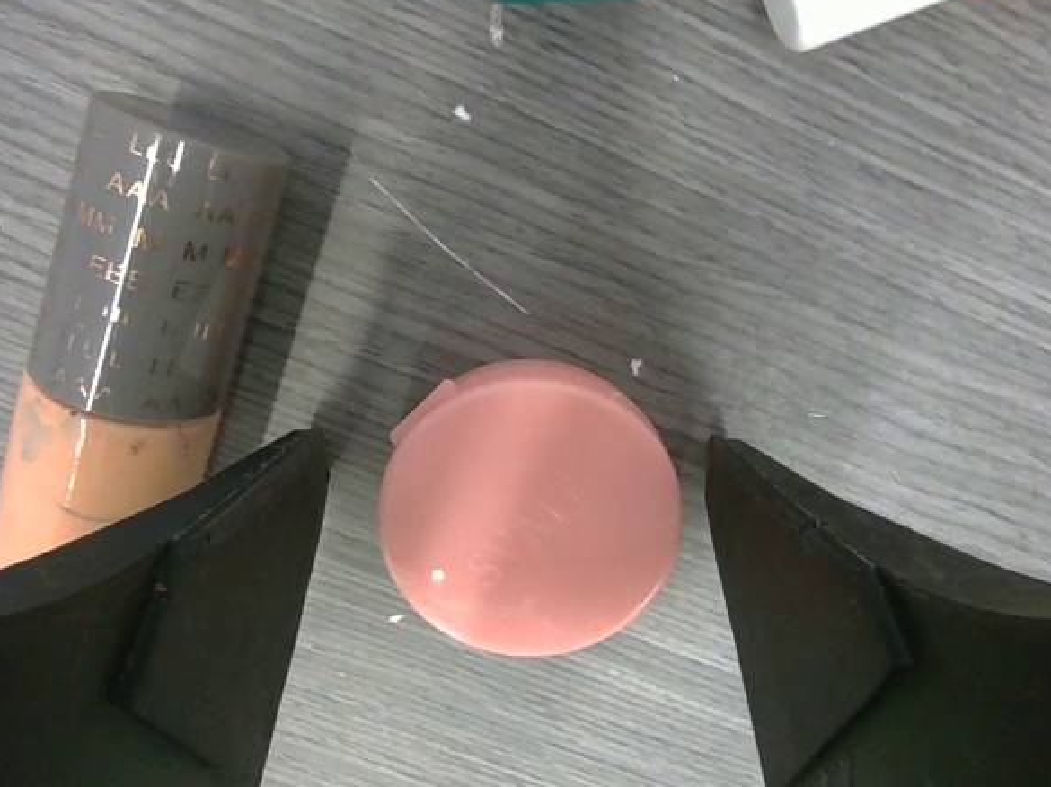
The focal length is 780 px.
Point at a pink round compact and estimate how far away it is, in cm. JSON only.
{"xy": [529, 500], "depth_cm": 13.6}
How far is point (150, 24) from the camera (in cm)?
13.1
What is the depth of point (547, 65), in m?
0.13
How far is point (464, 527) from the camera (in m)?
0.14
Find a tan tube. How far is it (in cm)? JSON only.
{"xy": [180, 180], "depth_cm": 11.0}
